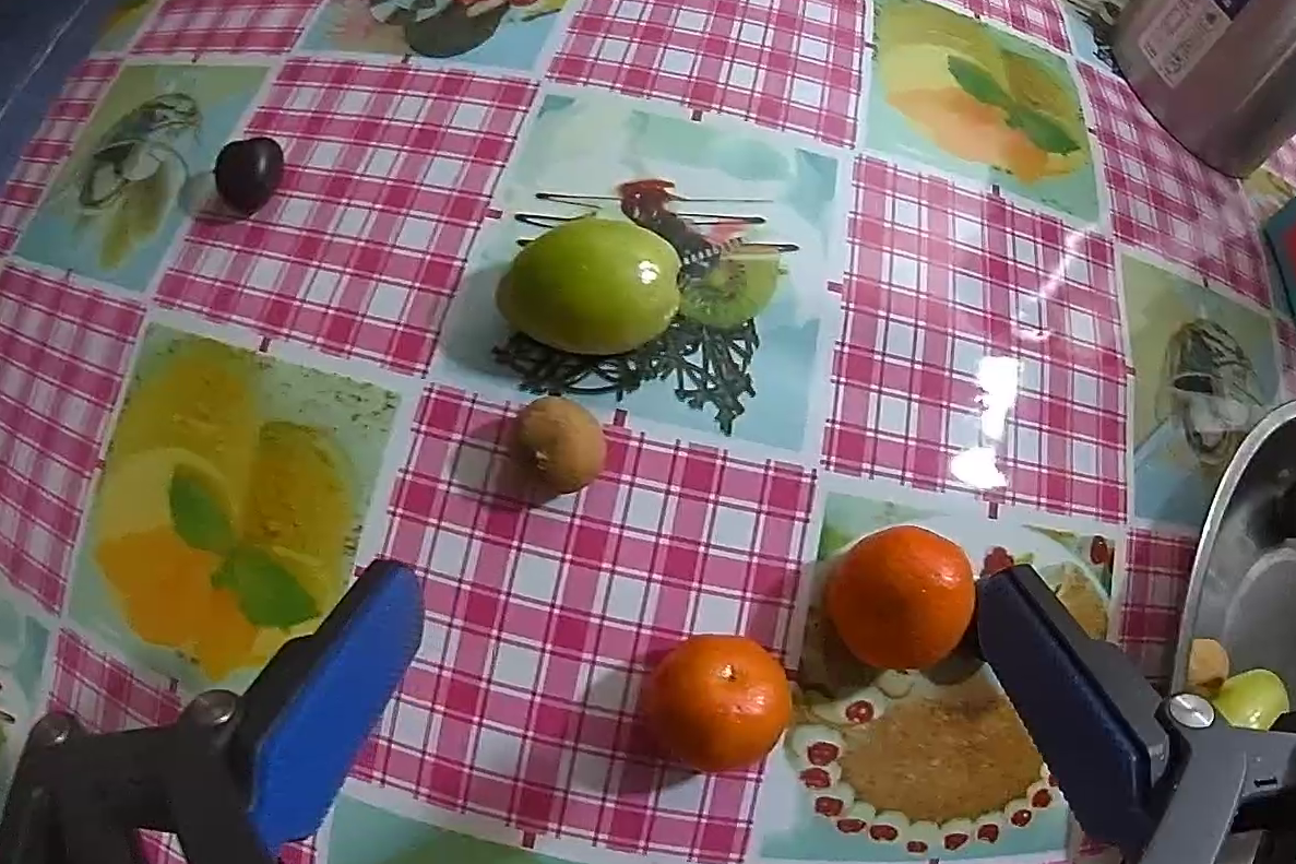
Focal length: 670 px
(1) If the small brown fruit at (559, 439) were nudged slightly leftward in the image, would it get farther sideways from the kettle?
Solution: yes
(2) Looking at the front of a transparency of this image, is the kettle on the left or right of the small brown fruit at (559, 439)?
Solution: right
(3) When a scanner sweeps this picture from top to bottom, does it reach the kettle later than the mandarin at (899, 598)?
Solution: no
(4) With only the camera's flash lighting them and equally reflective surfaces, which should I tell someone will look dimmer, the mandarin at (899, 598) or the kettle?
Solution: the kettle
(5) If something struck the mandarin at (899, 598) on its right as seen in the photo, would the mandarin at (899, 598) move toward the edge or the middle of the frame?
Solution: the middle
(6) Ranked by vertical place in the image, with rank 1 nearest the top edge, which of the mandarin at (899, 598) or the kettle has the lower-numbered rank?
Solution: the kettle
